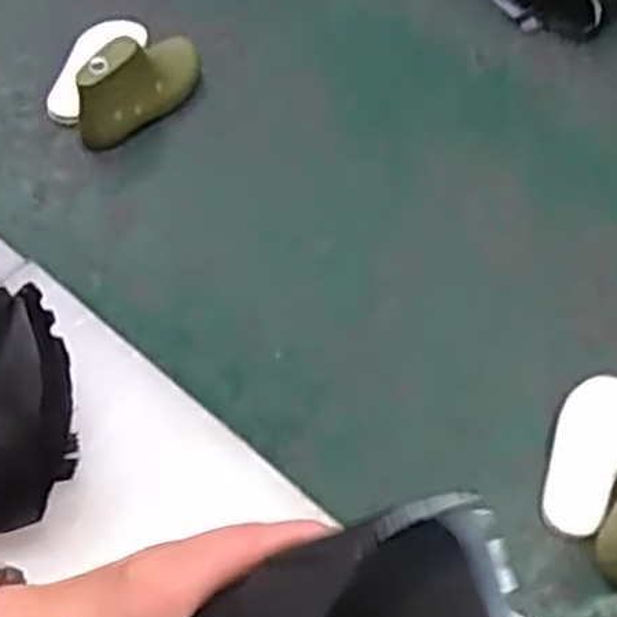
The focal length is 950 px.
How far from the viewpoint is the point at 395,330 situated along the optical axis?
77.5 centimetres

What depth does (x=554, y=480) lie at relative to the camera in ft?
2.281

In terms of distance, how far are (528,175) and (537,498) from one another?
0.300 meters

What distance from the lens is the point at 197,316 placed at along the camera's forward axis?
749 mm

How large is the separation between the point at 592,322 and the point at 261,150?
0.307 metres

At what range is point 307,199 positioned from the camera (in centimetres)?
82.0

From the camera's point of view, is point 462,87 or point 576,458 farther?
point 462,87

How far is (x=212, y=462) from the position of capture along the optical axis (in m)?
0.623

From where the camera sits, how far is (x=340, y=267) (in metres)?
0.802

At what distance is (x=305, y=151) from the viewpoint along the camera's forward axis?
842mm

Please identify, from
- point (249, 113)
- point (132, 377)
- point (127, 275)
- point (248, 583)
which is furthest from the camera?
point (249, 113)

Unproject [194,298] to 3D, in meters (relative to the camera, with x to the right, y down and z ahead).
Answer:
(-0.091, -0.007, 0.757)

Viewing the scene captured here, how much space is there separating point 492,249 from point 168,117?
303 mm

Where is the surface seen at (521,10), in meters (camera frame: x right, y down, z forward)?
(0.199, -0.282, 0.970)

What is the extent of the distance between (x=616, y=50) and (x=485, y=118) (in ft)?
0.603

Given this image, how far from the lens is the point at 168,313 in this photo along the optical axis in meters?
0.745

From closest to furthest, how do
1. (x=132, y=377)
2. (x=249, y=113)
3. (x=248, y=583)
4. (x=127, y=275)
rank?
(x=248, y=583) → (x=132, y=377) → (x=127, y=275) → (x=249, y=113)

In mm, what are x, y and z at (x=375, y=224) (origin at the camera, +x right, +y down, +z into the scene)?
(55, -69, 821)

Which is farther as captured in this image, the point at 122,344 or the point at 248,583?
the point at 122,344

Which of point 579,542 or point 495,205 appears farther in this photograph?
point 495,205

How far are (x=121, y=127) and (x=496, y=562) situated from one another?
54.7 cm

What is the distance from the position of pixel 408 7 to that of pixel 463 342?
359 mm

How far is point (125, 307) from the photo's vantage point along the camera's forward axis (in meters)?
0.744
